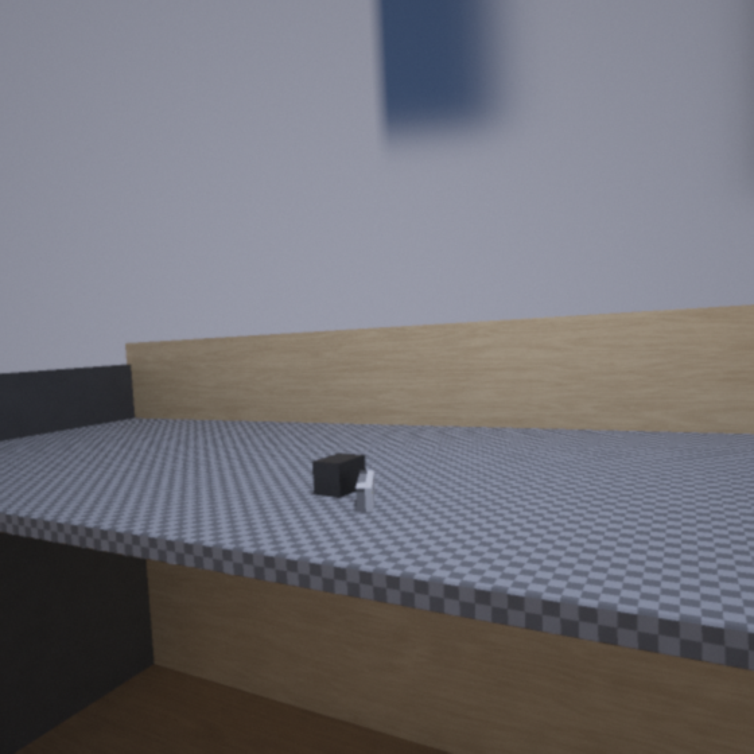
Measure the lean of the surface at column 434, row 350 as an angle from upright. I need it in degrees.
0 degrees.
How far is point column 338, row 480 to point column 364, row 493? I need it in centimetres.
8 cm.
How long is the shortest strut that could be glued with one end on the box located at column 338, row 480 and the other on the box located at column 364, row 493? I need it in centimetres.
1 cm.
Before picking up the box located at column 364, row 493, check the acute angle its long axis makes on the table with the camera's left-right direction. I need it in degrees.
89 degrees.
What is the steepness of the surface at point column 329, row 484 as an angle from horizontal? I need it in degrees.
90 degrees.
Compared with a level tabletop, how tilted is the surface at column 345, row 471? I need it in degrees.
90 degrees.
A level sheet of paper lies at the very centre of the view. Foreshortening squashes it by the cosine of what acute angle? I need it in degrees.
86 degrees.
